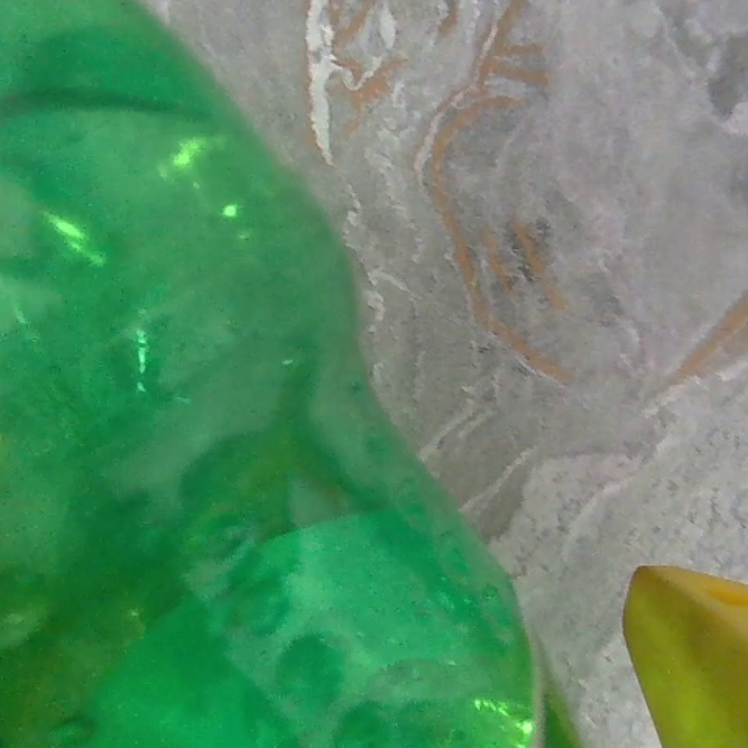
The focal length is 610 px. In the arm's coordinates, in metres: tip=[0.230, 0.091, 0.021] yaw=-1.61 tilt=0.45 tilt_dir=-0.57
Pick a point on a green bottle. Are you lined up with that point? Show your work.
Green bottle: pixel (100, 437)
Going straight down, the gripper lands at: (334, 605)
Gap right in the picture ≈ -0.034 m
Gap up in the picture ≈ 0.027 m
Picture right, in the arm's axes = (cos(yaw), sin(yaw)) = (cos(-1.61), sin(-1.61)) = (-0.039, -0.999)
Picture up, in the arm's axes = (-sin(yaw), cos(yaw)) = (0.999, -0.039)
Move = gap right * picture right + gap up * picture up = -0.034 * (-0.039, -0.999) + 0.027 * (0.999, -0.039) = (0.028, 0.033) m
New position = tip + move = (0.230, 0.091) + (0.028, 0.033) = (0.258, 0.124) m
Length of the move = sqrt(0.028^2 + 0.033^2) = 0.043 m
Lined up (within 0.02 m)? 0.043 >= 0.02, so no
